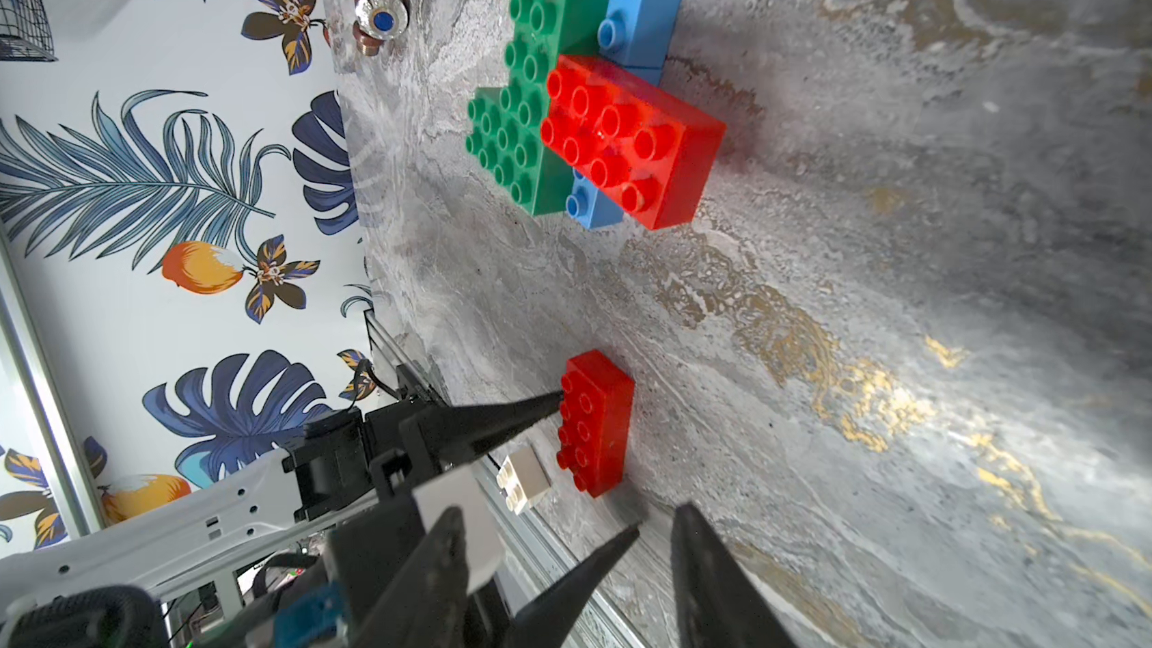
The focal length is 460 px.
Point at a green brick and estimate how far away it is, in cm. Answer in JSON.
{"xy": [508, 151], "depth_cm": 19.9}
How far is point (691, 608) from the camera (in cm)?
8.3
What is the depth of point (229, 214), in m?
0.656
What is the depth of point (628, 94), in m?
0.139
